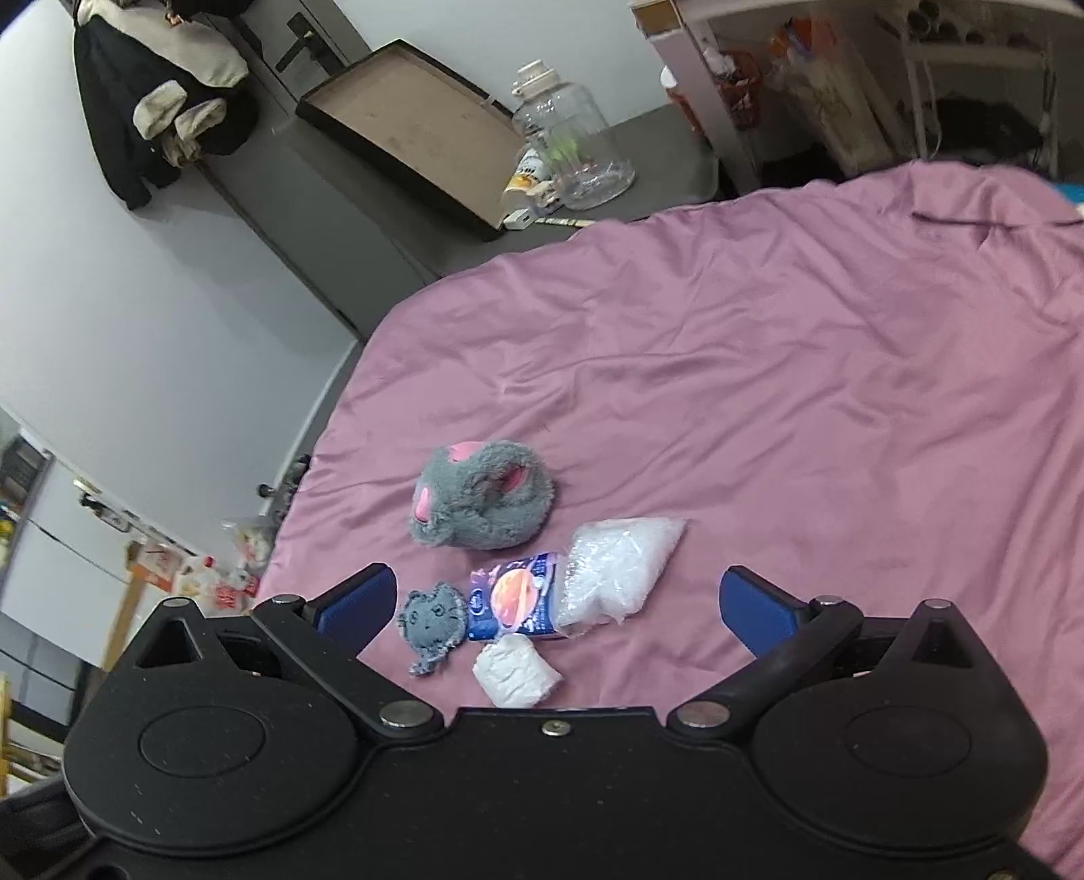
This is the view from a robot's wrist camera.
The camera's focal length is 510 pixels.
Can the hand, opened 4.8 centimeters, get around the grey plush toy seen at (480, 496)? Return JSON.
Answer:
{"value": false}
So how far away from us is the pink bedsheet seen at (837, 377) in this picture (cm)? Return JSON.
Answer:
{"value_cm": 28.6}
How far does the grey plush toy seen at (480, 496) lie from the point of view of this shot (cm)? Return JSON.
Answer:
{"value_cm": 32.5}
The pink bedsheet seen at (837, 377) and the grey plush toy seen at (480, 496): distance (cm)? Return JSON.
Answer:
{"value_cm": 24.5}
